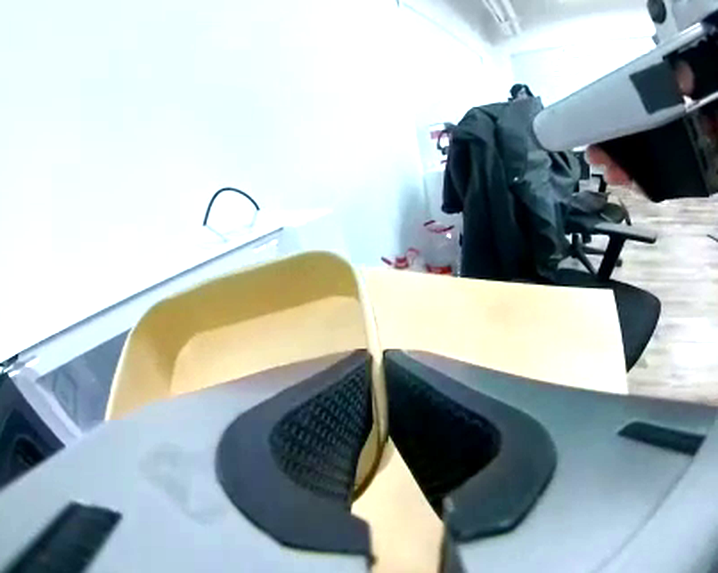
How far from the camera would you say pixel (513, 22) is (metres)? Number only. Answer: 2.35
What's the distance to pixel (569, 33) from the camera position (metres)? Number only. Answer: 2.20
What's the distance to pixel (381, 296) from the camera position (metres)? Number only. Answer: 0.60
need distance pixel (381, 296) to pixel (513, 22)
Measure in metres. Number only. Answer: 4.71
